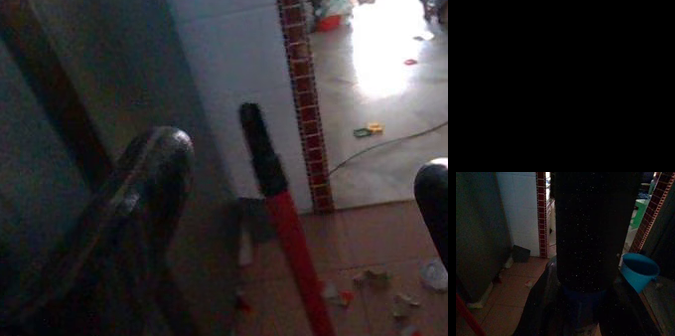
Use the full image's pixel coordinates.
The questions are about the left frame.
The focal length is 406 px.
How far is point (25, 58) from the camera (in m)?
0.512
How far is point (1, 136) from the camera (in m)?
0.569
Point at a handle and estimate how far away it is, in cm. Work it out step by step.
Position in the image: (288, 247)
Endpoints: (286, 259), (308, 251)
Span in pixels = √((308 − 286)² + (259 − 251)²) = 23 px
Real span ≈ 2.0 cm
Depth = focal length × real span / span in pixels = 406 × 2.0 / 23 = 35.3 cm
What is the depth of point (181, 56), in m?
1.051
